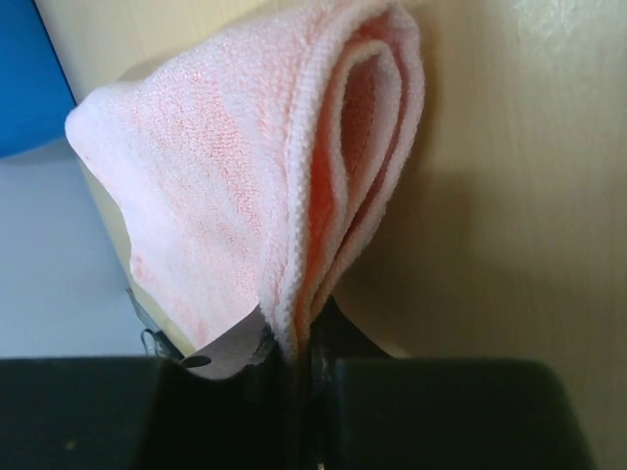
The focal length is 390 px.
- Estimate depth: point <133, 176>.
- approximately 23.8 cm
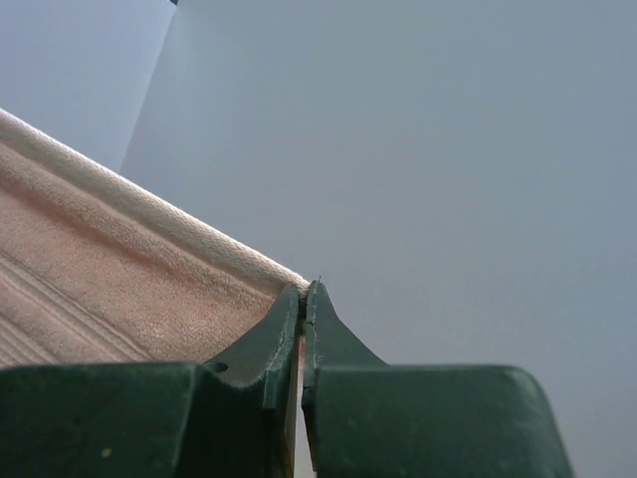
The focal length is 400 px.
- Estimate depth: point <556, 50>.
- approximately 54.4 cm
